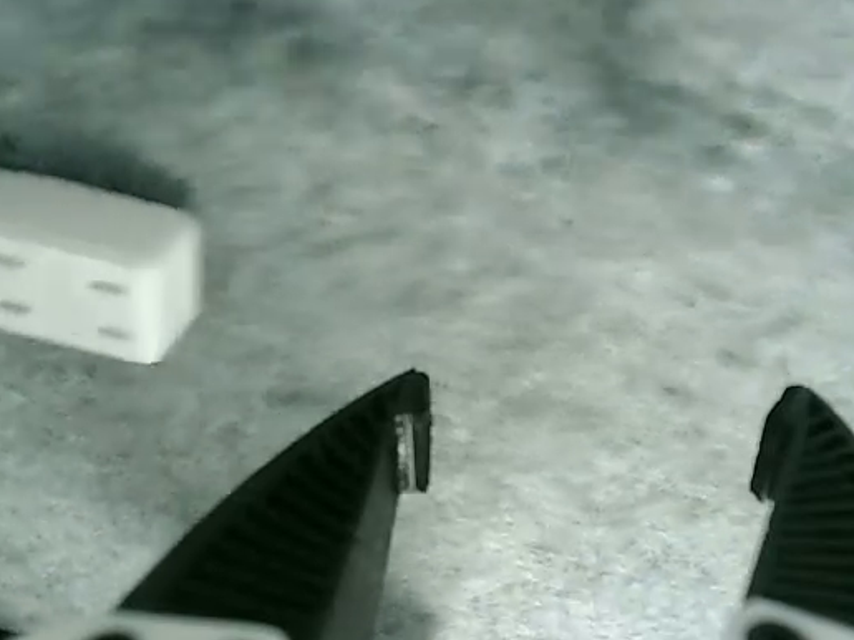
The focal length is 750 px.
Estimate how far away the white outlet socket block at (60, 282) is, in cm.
15.5
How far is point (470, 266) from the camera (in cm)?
16.7
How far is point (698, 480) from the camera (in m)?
0.20
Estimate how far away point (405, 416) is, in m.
0.12
